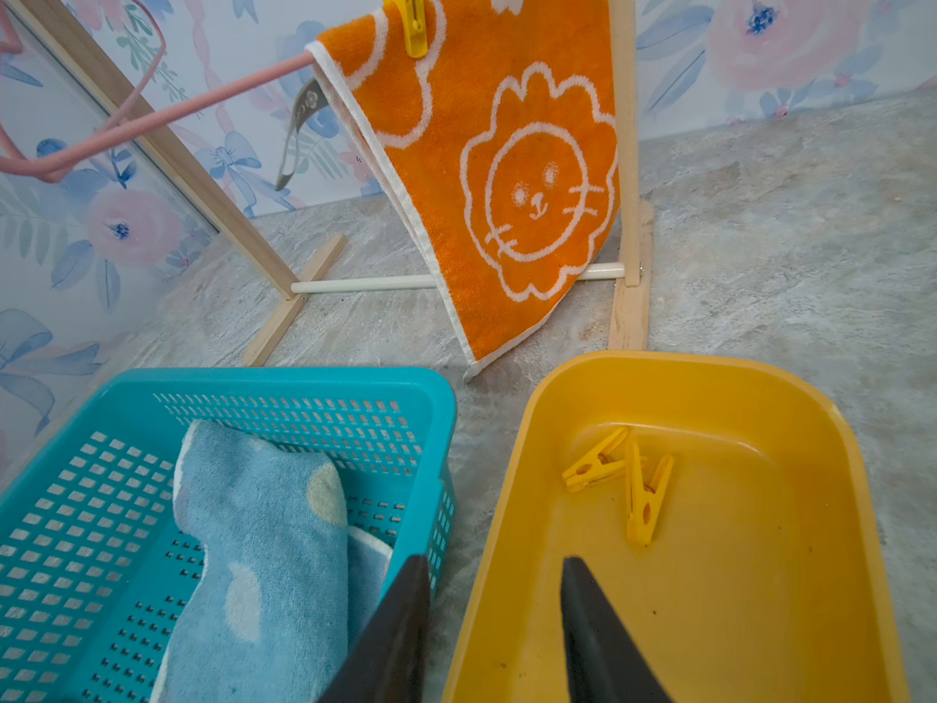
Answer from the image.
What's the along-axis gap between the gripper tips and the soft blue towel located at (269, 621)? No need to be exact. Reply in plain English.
The remaining forward travel before the fingers are even with the soft blue towel located at (269, 621) is 8 cm.

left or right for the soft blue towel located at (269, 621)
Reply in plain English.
With respect to the fingers, the soft blue towel located at (269, 621) is located on the left.

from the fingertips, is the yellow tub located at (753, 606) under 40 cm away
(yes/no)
yes

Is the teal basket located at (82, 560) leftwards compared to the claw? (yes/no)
yes

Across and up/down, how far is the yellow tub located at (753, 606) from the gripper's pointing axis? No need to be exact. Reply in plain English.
The in-plane displacement from the gripper axis to the yellow tub located at (753, 606) amounts to 13 cm to the right and 12 cm down.

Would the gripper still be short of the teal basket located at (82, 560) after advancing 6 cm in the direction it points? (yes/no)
yes

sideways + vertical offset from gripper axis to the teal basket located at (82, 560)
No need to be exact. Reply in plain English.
In the gripper's own frame, pointing the fingers straight at the teal basket located at (82, 560) calls for a shift of 34 cm to the left and 20 cm down.

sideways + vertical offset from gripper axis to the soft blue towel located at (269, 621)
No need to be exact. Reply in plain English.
The in-plane displacement from the gripper axis to the soft blue towel located at (269, 621) amounts to 14 cm to the left and 15 cm down.

